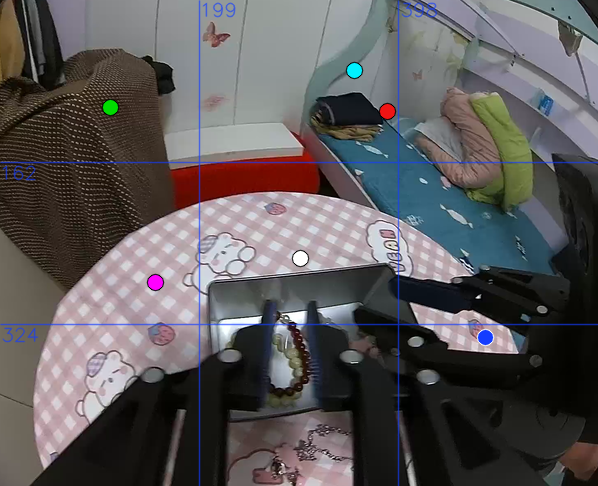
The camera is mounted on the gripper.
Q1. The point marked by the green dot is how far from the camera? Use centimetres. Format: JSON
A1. {"answer_cm": 37.8}

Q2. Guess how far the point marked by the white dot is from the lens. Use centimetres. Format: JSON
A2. {"answer_cm": 27.2}

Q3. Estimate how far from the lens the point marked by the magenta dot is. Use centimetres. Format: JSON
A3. {"answer_cm": 22.2}

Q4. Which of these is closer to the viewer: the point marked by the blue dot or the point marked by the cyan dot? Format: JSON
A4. {"answer": "point marked by the blue dot"}

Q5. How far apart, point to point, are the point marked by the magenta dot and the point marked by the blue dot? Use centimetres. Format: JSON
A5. {"answer_cm": 38.2}

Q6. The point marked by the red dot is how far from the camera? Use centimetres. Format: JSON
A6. {"answer_cm": 138.7}

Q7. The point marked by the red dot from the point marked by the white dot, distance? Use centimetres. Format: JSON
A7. {"answer_cm": 151.8}

